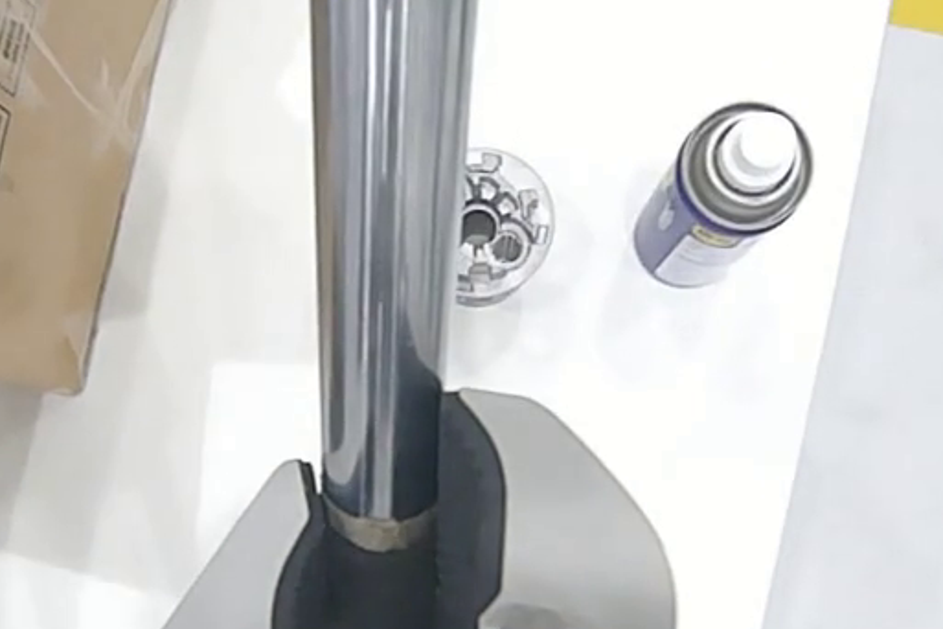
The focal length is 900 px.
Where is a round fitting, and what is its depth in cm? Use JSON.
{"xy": [510, 216], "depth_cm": 34.5}
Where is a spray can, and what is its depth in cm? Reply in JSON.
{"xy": [739, 175], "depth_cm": 28.7}
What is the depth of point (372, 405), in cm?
10.9
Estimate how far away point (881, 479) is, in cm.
95.8
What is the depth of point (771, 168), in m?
0.28
